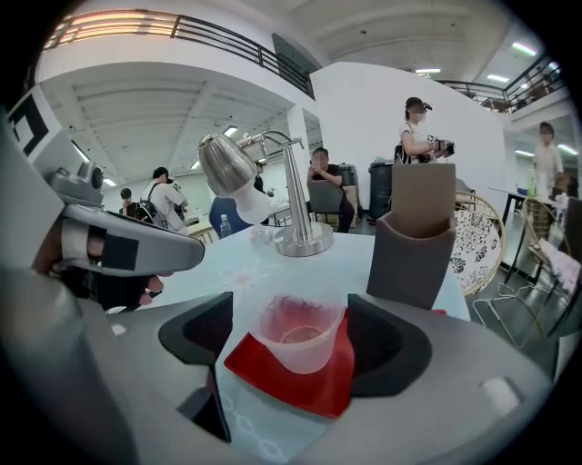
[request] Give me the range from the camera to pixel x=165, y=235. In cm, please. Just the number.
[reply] 7.5
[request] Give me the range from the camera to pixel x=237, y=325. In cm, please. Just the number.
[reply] 14.3
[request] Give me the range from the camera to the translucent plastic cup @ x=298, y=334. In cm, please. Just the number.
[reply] 12.5
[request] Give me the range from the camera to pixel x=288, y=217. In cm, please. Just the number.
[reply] 217.4
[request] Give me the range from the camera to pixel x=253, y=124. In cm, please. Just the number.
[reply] 296.5
